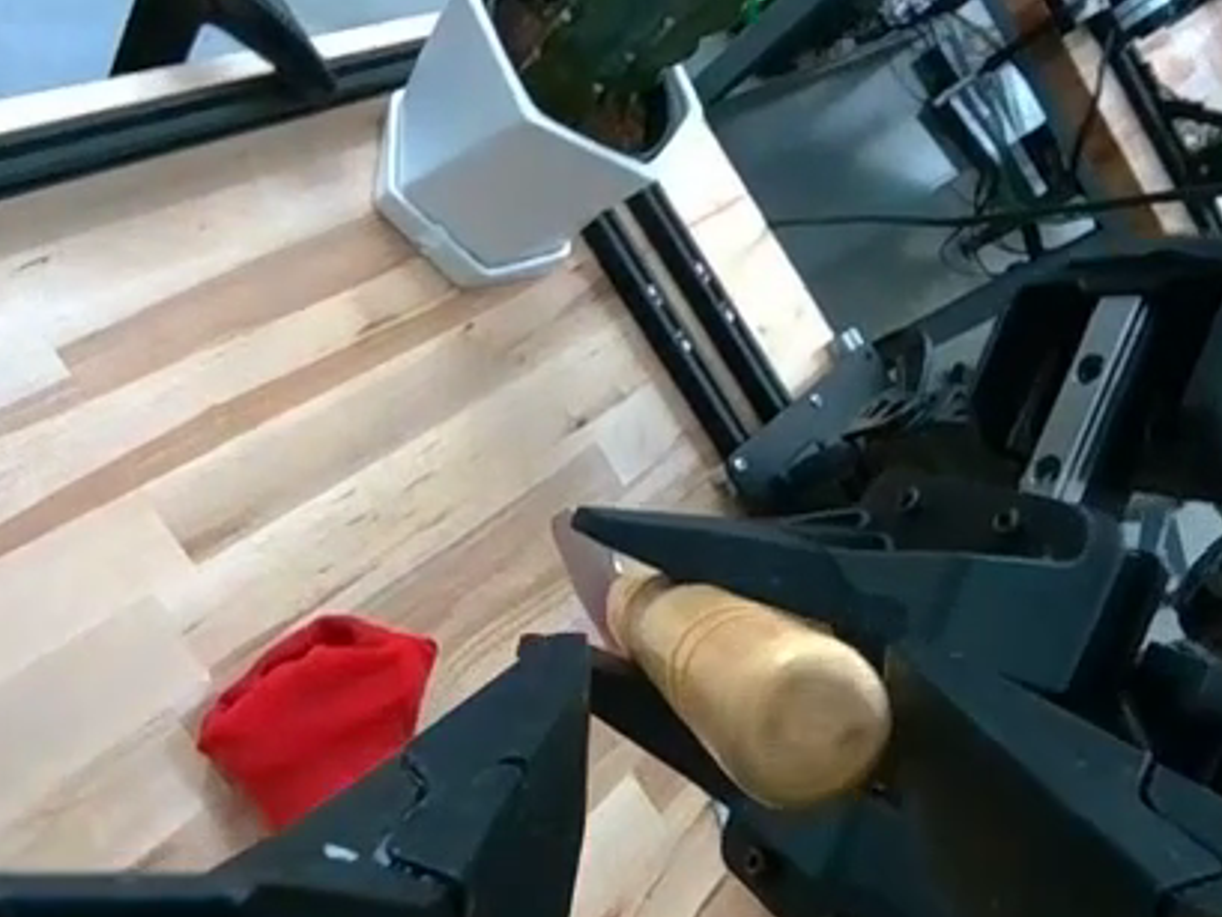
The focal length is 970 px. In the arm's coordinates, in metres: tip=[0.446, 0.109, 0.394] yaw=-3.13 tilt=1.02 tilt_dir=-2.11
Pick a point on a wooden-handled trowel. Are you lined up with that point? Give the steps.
Wooden-handled trowel: at (748, 685)
Going straight down, the gripper lands at: (711, 698)
Error right in the picture ≈ -0.010 m (measured parallel to the ground, though from here the point appears right of the landing spot)
Error up in the picture ≈ -0.004 m
Picture right, in the arm's axes = (cos(yaw), sin(yaw)) = (cos(-3.13), sin(-3.13)) = (-1.000, -0.012)
Picture up, in the arm's axes = (-sin(yaw), cos(yaw)) = (0.012, -1.000)
Move = error right × picture right + error up × picture up = -0.010 × (-1.000, -0.012) + (-0.004) × (0.012, -1.000) = (0.010, 0.004) m
New position = tip + move = (0.446, 0.109) + (0.010, 0.004) = (0.456, 0.113) m
Length of the move = √(0.010² + 0.004²) = 0.011 m
Lined up (within 0.02 m)? 0.011 < 0.02, so yes
